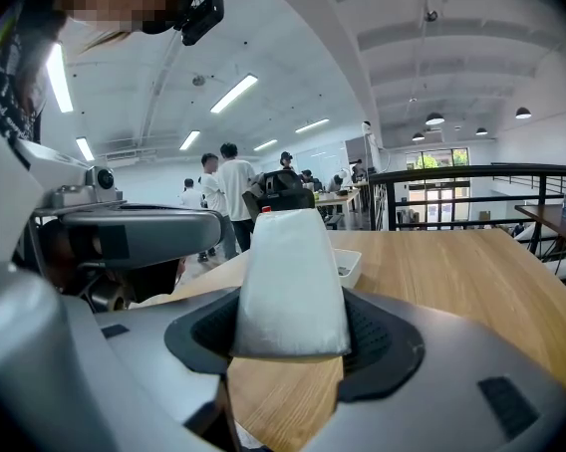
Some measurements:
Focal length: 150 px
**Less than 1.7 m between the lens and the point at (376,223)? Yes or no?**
yes

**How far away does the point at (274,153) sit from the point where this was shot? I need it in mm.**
5893 mm

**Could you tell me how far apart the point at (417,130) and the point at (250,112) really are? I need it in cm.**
600.9 cm

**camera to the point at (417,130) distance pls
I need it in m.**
3.733 m

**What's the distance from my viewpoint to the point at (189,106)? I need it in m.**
2.882 m

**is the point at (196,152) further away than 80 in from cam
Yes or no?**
yes

